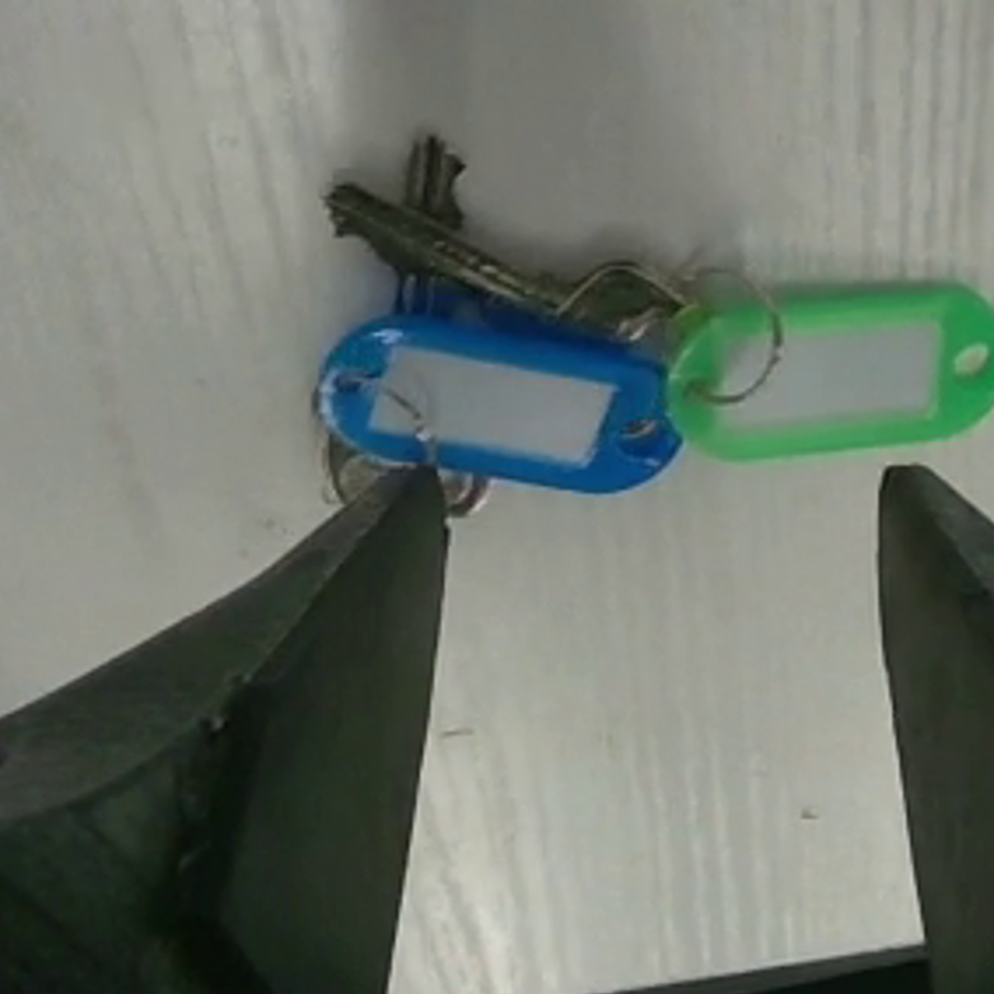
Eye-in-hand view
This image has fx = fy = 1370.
[request] If the blue label tag near 558,411 were packed so it is in the same image column as the green-tagged key near 838,365, would that mean pushing it left?
[A] no [B] yes
[reply] [A] no
[request] If the arm must stay on the far side of the green-tagged key near 838,365 from the blue label tag near 558,411, which side of the green-tagged key near 838,365 should it be on, left or right?
[A] right [B] left
[reply] [A] right
